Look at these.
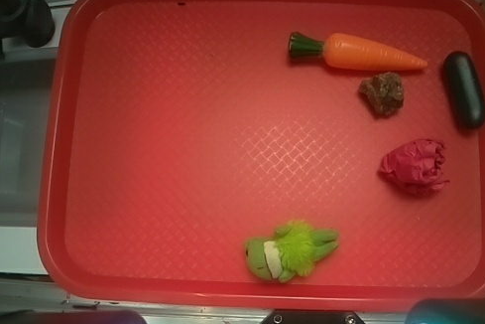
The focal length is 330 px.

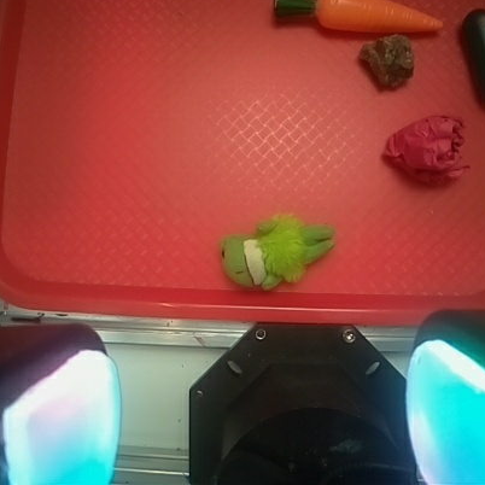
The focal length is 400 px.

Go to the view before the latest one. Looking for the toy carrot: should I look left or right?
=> right
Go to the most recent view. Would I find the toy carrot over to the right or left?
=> right
